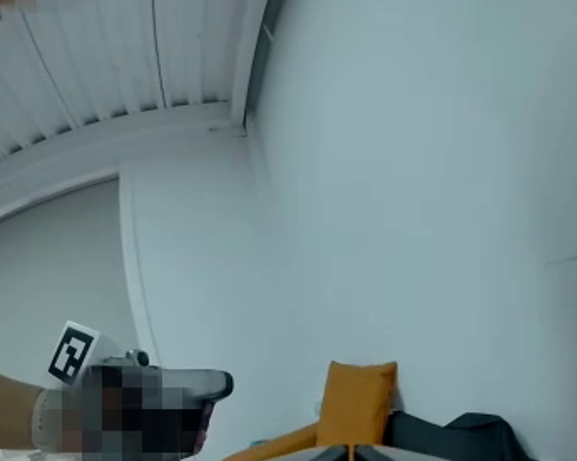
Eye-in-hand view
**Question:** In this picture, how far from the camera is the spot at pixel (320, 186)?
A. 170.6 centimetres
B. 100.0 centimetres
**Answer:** B.

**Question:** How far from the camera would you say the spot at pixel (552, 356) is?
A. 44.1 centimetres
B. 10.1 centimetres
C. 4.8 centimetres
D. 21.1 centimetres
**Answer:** D.

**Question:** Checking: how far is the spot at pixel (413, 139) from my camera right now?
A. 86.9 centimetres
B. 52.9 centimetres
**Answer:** B.

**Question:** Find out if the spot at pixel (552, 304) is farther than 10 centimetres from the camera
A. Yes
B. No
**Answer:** A.

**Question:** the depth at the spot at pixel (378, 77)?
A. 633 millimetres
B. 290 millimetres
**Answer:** A.

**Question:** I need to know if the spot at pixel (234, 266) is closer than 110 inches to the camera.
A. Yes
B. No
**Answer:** A.

